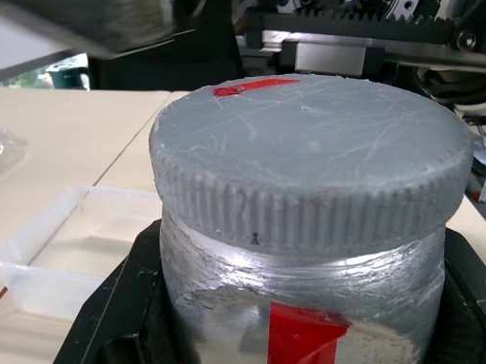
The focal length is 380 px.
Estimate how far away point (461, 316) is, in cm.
6.2
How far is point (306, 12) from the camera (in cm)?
10.4
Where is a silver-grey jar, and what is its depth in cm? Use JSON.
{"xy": [302, 344], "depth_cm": 5.8}
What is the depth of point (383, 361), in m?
0.06
